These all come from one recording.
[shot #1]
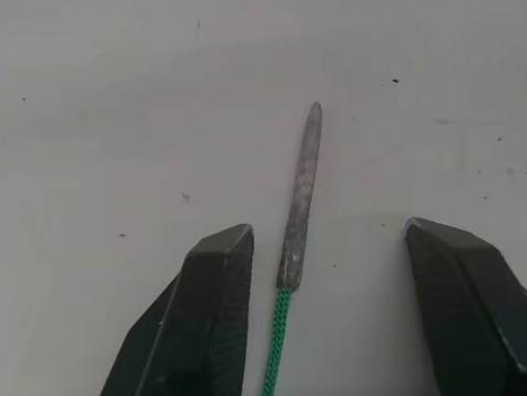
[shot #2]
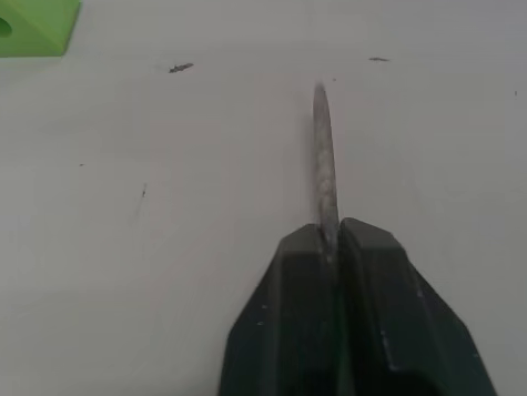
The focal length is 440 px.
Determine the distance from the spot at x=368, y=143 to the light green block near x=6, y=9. 0.111 m
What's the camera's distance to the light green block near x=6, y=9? 0.129 m
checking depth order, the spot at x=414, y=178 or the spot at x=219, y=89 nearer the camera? The spot at x=414, y=178
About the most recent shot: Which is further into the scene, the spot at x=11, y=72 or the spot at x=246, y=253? The spot at x=11, y=72
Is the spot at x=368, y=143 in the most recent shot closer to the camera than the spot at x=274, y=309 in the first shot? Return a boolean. False
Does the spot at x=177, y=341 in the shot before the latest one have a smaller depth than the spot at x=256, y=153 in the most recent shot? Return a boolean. True
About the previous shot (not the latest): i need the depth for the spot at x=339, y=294 0.096 m
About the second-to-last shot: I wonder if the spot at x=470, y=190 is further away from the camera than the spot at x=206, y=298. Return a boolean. True
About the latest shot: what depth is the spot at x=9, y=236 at 0.106 m
